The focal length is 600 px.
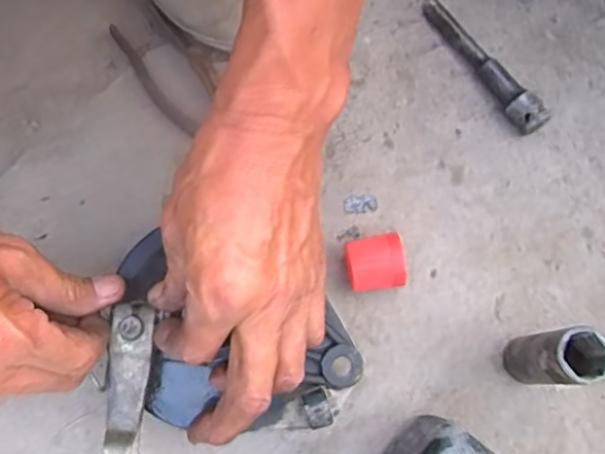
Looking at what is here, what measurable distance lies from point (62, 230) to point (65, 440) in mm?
137

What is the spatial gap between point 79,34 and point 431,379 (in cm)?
35.8

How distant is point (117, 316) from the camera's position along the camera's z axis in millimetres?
327

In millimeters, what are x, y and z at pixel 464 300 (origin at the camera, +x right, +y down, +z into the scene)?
(106, 48, 398)

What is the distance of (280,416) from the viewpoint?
0.337 m

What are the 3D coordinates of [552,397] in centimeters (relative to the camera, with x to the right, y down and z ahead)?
(15.6, 10.7, 38.3)

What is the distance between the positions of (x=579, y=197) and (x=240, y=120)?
0.268 m

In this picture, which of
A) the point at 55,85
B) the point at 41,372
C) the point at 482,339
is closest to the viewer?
the point at 41,372

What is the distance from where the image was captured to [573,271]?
1.329ft

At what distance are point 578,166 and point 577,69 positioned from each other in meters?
0.075

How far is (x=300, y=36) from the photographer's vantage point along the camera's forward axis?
10.10 inches

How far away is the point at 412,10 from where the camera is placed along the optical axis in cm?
45.2

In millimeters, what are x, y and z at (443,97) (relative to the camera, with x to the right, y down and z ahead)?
(101, -94, 435)

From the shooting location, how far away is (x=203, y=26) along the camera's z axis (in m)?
0.417

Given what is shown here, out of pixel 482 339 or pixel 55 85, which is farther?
pixel 55 85

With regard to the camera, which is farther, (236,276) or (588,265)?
(588,265)

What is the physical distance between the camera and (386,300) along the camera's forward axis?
395 millimetres

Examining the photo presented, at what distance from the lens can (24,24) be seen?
44.9 centimetres

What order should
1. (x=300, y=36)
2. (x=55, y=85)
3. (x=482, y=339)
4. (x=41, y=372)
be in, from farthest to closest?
(x=55, y=85), (x=482, y=339), (x=41, y=372), (x=300, y=36)

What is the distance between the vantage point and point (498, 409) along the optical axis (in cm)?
37.7

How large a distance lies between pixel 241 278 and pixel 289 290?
0.032 metres

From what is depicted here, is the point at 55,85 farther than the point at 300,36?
Yes

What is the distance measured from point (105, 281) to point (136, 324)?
0.030 meters
